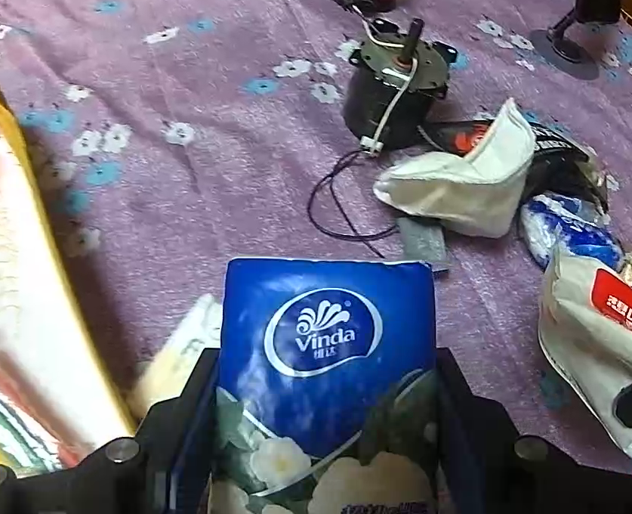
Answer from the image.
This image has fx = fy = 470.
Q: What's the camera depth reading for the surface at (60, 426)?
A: about 6.8 inches
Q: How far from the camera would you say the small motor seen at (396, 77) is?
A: about 9.7 inches
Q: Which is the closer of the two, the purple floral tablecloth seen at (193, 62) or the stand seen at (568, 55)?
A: the purple floral tablecloth
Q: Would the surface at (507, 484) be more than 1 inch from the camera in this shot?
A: yep
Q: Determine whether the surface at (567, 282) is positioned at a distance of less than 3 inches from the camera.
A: nope
